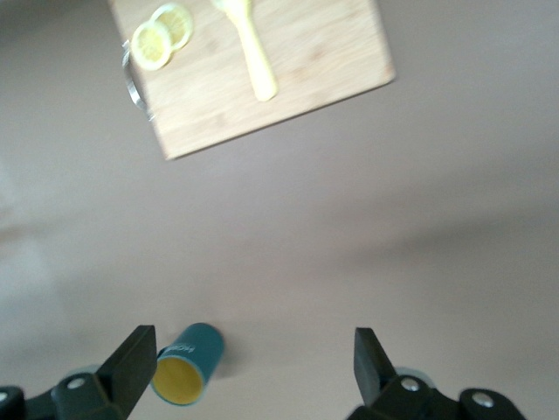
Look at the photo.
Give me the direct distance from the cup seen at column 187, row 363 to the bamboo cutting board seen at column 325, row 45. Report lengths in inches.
About 19.1 inches, straight-line.
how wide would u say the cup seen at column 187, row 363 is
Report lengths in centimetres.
Something like 8.3 centimetres.
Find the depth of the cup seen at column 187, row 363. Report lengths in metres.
It's 0.497 metres away.
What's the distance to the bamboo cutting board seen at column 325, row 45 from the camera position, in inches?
17.2 inches or so.
